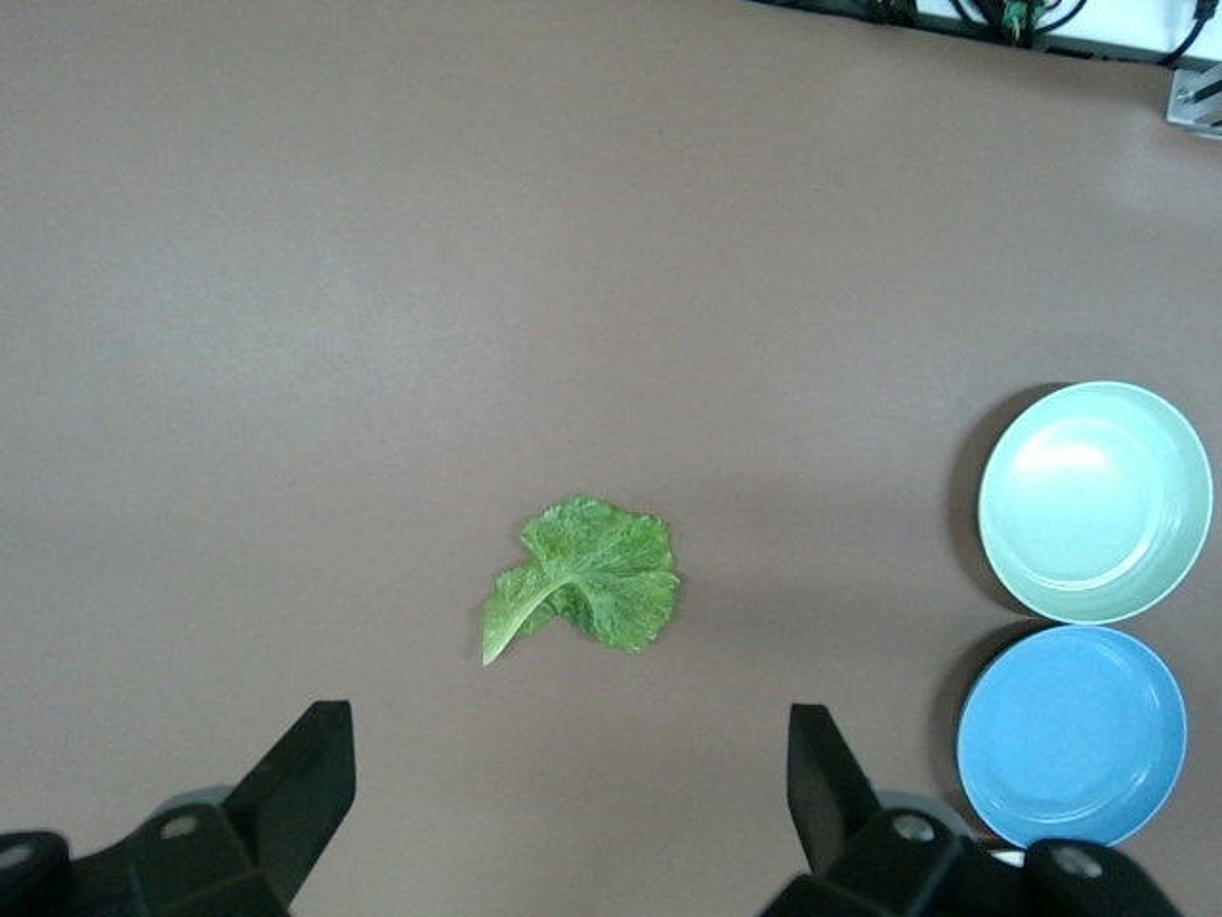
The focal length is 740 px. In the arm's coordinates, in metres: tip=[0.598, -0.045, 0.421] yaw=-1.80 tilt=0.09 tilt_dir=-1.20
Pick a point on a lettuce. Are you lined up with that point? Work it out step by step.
Lettuce: pixel (600, 572)
Spot straight below the gripper: (567, 525)
Offset right in the image ≈ 0.025 m
Offset up in the image ≈ -0.036 m
Image right, in the arm's axes = (cos(yaw), sin(yaw)) = (cos(-1.80), sin(-1.80)) = (-0.227, -0.974)
Image up, in the arm's axes = (-sin(yaw), cos(yaw)) = (0.974, -0.227)
Move = offset right × image right + offset up × image up = 0.025 × (-0.227, -0.974) + (-0.036) × (0.974, -0.227) = (-0.041, -0.016) m
Target = tip + move = (0.598, -0.045) + (-0.041, -0.016) = (0.557, -0.061) m
Distance to move = √((-0.041)² + (-0.016)²) = 0.044 m
Lined up (within 0.02 m)? 0.044 ≥ 0.02, so no
